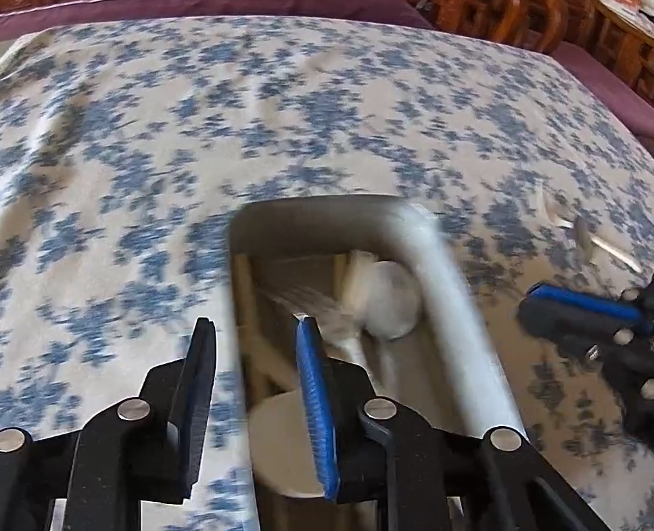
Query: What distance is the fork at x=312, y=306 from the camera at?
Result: about 0.251 metres
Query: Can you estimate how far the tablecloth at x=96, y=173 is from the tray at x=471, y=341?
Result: about 0.296 metres
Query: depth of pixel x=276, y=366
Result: about 0.216 metres
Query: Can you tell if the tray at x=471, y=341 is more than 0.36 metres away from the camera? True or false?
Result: false
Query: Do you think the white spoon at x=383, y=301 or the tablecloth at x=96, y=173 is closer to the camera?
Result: the white spoon
